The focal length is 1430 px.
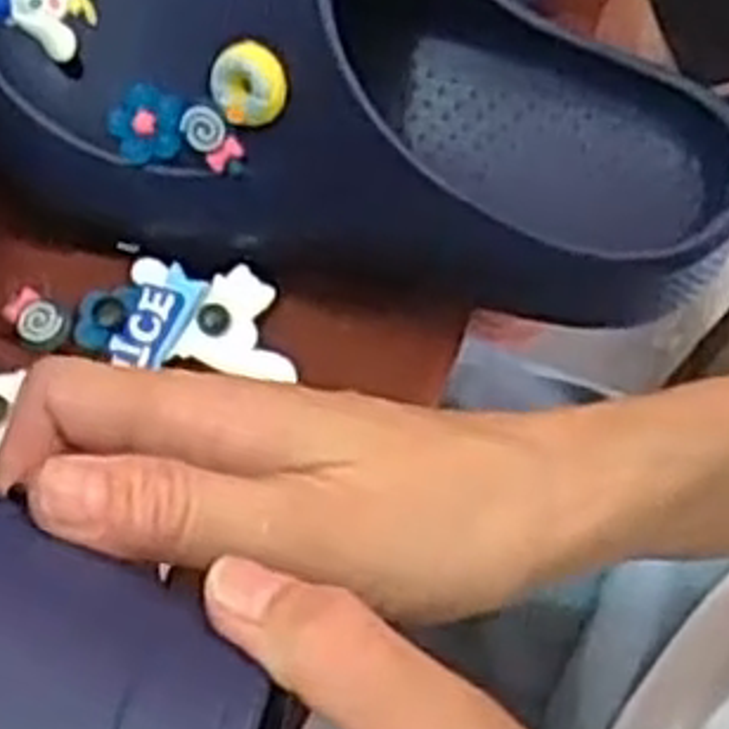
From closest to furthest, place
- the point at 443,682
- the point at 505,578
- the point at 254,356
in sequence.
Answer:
the point at 443,682
the point at 505,578
the point at 254,356

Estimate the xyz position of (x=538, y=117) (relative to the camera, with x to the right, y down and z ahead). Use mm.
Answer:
(59, -83, 482)

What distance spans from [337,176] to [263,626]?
19.9cm

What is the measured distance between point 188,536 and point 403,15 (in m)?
0.25

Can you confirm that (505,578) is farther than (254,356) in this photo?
No

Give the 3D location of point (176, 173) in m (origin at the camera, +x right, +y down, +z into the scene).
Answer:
(-0.059, -0.060, 0.444)

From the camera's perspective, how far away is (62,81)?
0.45m

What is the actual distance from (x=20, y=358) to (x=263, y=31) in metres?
0.13

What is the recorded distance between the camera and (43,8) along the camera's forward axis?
1.484ft

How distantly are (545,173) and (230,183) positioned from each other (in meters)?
0.11

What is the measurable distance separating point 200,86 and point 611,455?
19.2 cm

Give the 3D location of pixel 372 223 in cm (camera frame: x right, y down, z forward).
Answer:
(0.3, -4.3, 44.0)

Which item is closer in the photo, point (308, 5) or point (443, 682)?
point (443, 682)

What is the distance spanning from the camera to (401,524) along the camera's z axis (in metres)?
0.29

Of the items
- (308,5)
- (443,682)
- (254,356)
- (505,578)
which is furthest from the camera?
(254,356)

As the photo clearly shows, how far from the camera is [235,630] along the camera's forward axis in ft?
0.87

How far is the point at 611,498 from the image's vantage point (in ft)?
1.02

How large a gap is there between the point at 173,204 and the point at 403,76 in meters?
0.09

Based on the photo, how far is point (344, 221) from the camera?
0.44 meters

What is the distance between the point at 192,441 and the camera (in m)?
0.30

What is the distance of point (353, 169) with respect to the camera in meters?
0.43

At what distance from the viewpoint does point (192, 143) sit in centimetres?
43.8
